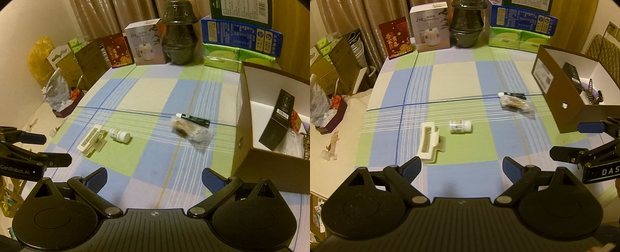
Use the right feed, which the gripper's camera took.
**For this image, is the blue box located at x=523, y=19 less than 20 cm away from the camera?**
No.

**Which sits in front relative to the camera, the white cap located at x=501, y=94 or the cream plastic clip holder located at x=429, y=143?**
The cream plastic clip holder.

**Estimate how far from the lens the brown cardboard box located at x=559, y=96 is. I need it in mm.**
305 mm.

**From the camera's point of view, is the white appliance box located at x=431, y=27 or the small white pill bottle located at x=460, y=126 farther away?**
The white appliance box.

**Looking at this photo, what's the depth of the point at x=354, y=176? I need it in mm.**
69 mm.

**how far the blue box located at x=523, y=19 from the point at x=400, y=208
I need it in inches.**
24.3 in.

